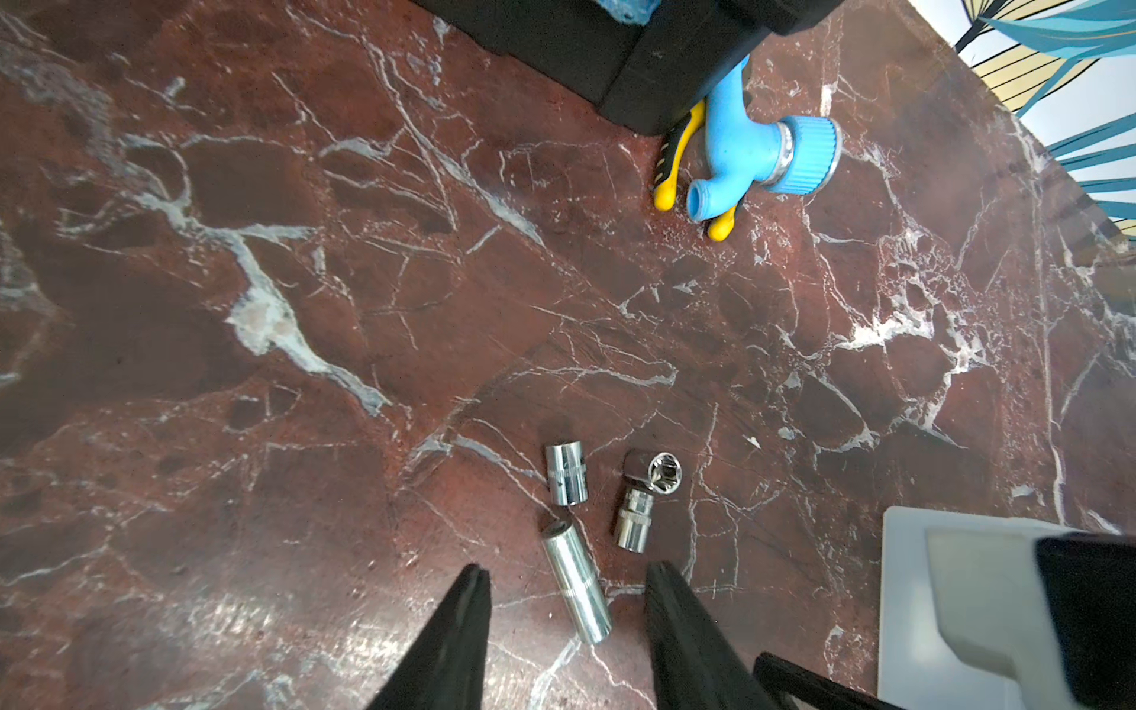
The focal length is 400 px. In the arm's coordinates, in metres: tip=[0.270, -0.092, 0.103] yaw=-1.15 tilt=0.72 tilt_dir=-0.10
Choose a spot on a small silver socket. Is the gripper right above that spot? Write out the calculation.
Small silver socket: at (633, 519)
Going straight down, the gripper lands at: (485, 503)
Offset right in the picture ≈ 0.068 m
Offset up in the picture ≈ -0.011 m
Picture right, in the arm's axes = (cos(yaw), sin(yaw)) = (cos(-1.15), sin(-1.15)) = (0.408, -0.913)
Picture up, in the arm's axes = (-sin(yaw), cos(yaw)) = (0.913, 0.408)
Move = offset right × picture right + offset up × picture up = 0.068 × (0.408, -0.913) + (-0.011) × (0.913, 0.408) = (0.018, -0.067) m
New position = tip + move = (0.270, -0.092) + (0.018, -0.067) = (0.288, -0.159) m
Length of the move = √(0.018² + (-0.067)²) = 0.069 m
Lined up (within 0.02 m)? 0.069 ≥ 0.02, so no
